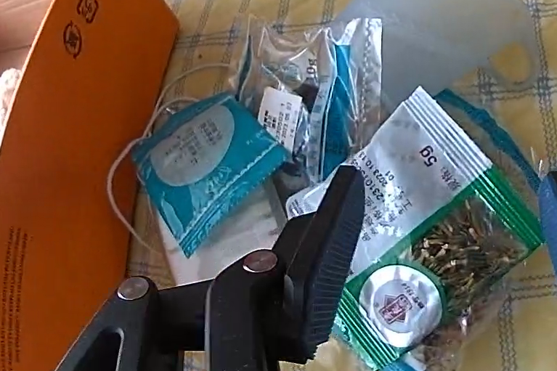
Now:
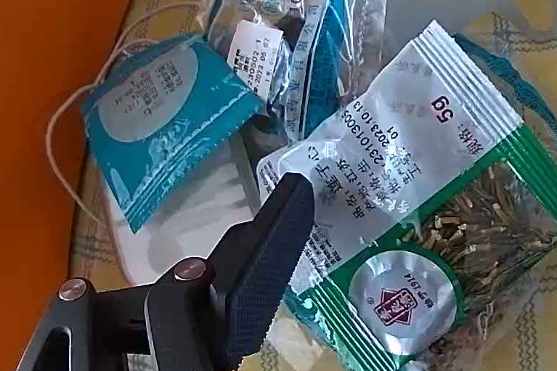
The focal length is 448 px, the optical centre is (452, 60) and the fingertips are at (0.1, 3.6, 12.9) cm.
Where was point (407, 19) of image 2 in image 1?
[400, 83]
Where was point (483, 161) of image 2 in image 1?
[460, 196]
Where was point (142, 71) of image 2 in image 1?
[186, 127]
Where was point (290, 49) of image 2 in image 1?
[308, 111]
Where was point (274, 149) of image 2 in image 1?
[300, 188]
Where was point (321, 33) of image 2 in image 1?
[332, 98]
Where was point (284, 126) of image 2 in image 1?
[306, 171]
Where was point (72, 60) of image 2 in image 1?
[123, 118]
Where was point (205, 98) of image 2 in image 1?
[241, 150]
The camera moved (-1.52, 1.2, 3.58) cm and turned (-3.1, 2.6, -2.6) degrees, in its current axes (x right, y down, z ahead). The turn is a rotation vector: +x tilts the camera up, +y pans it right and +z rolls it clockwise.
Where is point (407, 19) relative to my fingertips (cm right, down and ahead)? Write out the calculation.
Match in image 1: (400, 83)
Lens distortion: small
Without the rotation = (400, 83) rotated by (3.1, -2.6, 2.6) degrees = (379, 56)
Parallax in y = 56 − 19 = 37 px
Pixels from centre = 56 − 60 = -4 px
Depth = (focal length × move down − pixels from centre × move ahead) / parallax = (448 × 1.2 − (-4) × 3.58) / 37 = (537.6 − (-14.32)) / 37 = 551.92 / 37 = 14.9 cm
Right of the camera = (x − centre x) × depth / focal length = (407 − 452) × 14.9 / 448 = -1.5 cm
Down from the camera = (y − centre y) × depth / focal length = (19 − 60) × 14.9 / 448 = -1.4 cm
From the fingertips = (right, down, depth) − fingertips = (-1.5, -1.4, 14.9) − (0.1, 3.6, 12.9) = (-1.6, -5.0, 2.0) cm
Between the fingers? no
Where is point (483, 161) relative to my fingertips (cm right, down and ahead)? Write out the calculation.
Match in image 1: (460, 196)
Lens distortion: small
Without the rotation = (460, 196) rotated by (3.1, -2.6, 2.6) degrees = (434, 170)
Parallax in x = 434 − 483 = -49 px
Pixels from centre = 434 − 452 = -18 px
Depth = (focal length × move right − pixels from centre × move ahead) / parallax = (448 × (-1.52) − (-18) × 3.58) / (-49) = (-680.96 − (-64.44)) / (-49) = -616.52 / (-49) = 12.6 cm
Right of the camera = (x − centre x) × depth / focal length = (483 − 452) × 12.6 / 448 = 0.9 cm
Down from the camera = (y − centre y) × depth / focal length = (161 − 60) × 12.6 / 448 = 2.8 cm
From the fingertips = (right, down, depth) − fingertips = (0.9, 2.8, 12.6) − (0.1, 3.6, 12.9) = (0.8, -0.8, -0.3) cm
Between the fingers? yes
